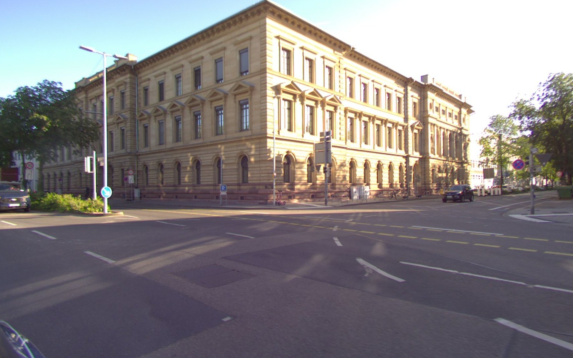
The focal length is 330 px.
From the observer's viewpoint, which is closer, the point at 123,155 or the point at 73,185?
the point at 123,155

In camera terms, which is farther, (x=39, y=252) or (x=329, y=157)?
(x=329, y=157)

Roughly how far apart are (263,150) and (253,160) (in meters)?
1.36

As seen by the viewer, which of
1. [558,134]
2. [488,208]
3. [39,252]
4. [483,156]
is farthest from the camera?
[483,156]

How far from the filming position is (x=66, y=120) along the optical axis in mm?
26248

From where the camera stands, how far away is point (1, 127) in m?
26.0

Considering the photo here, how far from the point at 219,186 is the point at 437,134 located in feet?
136

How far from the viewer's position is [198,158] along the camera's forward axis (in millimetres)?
33691

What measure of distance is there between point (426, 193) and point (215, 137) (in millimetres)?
33549

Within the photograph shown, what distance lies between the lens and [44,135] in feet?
83.6

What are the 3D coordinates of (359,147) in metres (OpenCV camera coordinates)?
(8.55, -3.57, 38.65)

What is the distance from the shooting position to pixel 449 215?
56.0ft

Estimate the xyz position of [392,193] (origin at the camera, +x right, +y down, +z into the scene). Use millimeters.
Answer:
(14065, 1807, 43775)

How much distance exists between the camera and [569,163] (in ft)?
120

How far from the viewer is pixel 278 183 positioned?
2844 cm

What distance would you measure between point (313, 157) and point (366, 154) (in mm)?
10152

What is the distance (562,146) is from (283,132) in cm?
3223

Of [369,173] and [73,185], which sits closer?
[369,173]

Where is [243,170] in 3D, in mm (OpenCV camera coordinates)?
(-3921, -722, 30300)

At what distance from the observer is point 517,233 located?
991 centimetres

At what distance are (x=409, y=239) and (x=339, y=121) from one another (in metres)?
27.8

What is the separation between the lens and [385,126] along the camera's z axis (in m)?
43.1

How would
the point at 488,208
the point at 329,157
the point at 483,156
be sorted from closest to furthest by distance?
the point at 488,208 → the point at 329,157 → the point at 483,156
